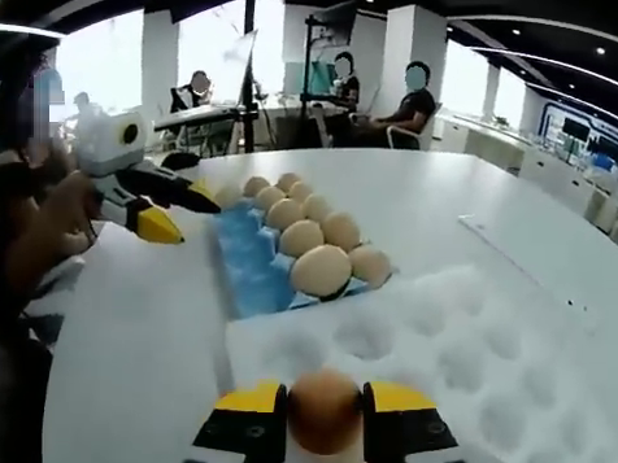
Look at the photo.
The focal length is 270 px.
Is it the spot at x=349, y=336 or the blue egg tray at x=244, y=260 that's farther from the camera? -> The blue egg tray at x=244, y=260 is further away.
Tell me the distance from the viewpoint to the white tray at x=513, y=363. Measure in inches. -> 5.7 in, roughly.
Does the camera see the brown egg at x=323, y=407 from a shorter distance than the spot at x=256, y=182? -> Yes.
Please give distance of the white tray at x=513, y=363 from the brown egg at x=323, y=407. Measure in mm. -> 160 mm
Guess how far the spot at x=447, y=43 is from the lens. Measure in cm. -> It's roughly 422.1 cm from the lens.
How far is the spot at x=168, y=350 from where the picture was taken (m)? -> That's 0.191 m.
